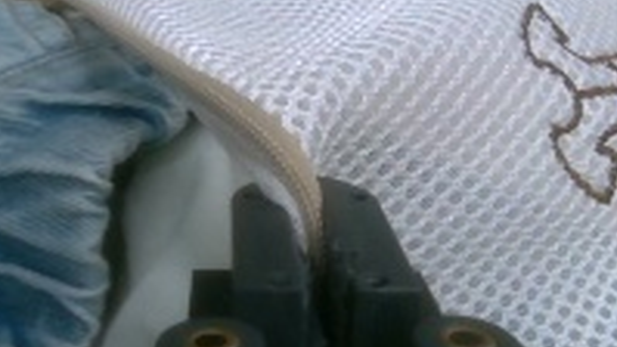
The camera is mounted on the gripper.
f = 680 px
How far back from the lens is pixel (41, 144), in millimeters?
The depth of pixel (41, 144) is 145 mm.
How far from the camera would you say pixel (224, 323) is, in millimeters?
Pixel (224, 323) lies at roughly 71 mm from the camera.
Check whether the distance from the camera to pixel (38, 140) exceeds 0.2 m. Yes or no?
No.
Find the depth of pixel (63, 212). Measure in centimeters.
The range from the camera to pixel (63, 212) is 14.3 cm.
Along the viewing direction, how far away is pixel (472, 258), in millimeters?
Looking through the camera, pixel (472, 258) is about 156 mm away.
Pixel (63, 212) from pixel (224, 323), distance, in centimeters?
The direct distance between pixel (63, 212) and pixel (224, 323) works out to 8.4 cm.
